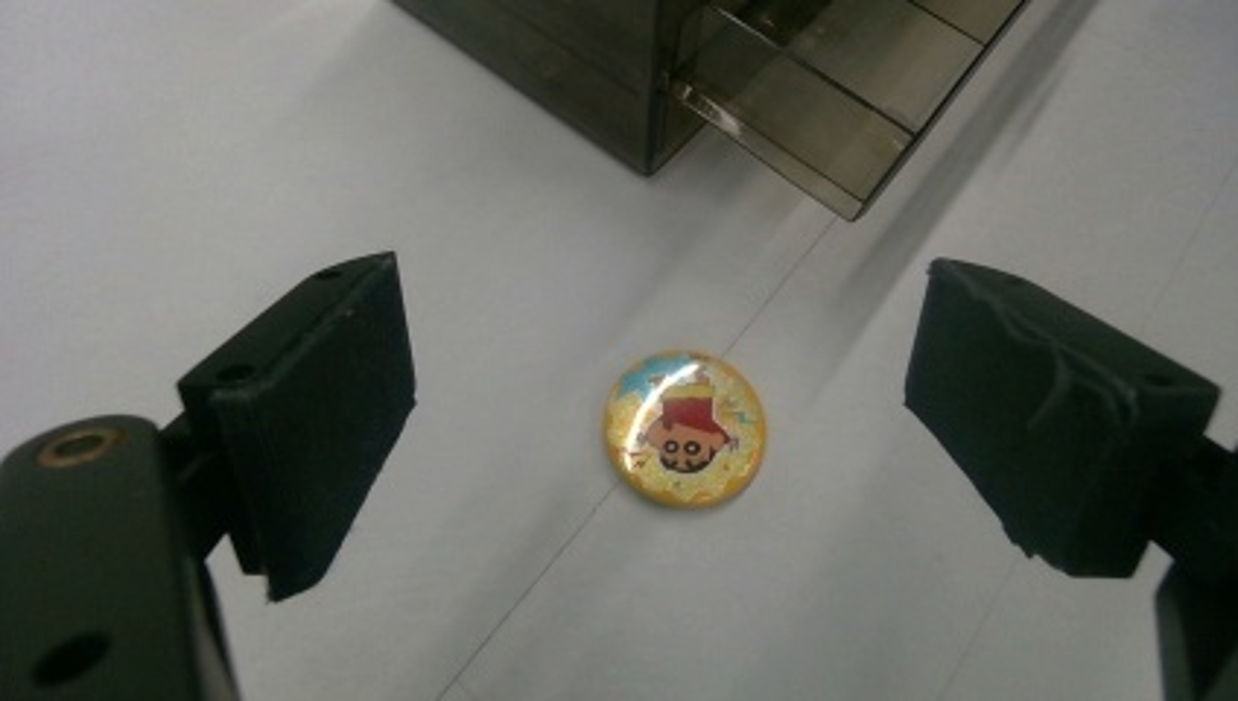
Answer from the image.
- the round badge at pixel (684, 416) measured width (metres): 0.04
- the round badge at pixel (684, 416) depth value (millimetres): 171
